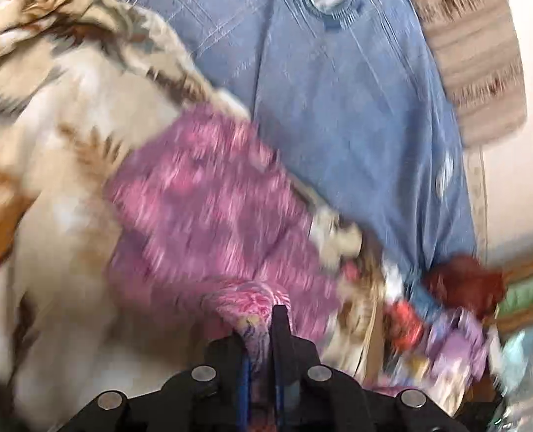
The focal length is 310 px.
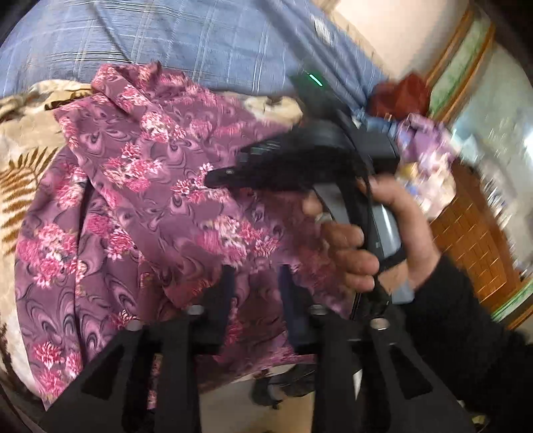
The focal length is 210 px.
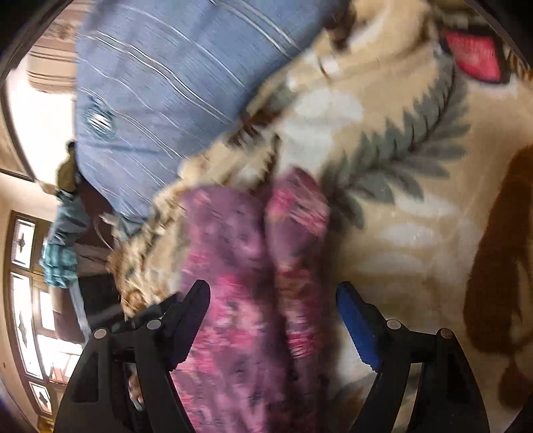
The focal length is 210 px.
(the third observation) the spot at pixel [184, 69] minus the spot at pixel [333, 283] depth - 83 mm
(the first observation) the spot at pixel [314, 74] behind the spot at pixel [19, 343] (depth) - 351 mm
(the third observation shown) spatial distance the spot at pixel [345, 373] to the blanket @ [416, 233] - 94 mm
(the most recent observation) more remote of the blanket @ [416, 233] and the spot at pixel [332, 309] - the spot at pixel [332, 309]
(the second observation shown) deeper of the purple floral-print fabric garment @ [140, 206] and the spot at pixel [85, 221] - the purple floral-print fabric garment @ [140, 206]
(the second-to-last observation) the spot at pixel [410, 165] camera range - 522 mm
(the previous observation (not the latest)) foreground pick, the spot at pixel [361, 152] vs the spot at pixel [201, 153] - the spot at pixel [361, 152]
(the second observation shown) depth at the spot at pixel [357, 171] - 111 mm
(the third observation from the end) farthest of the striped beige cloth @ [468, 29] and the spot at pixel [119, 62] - the striped beige cloth @ [468, 29]
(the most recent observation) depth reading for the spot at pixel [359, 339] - 76 mm
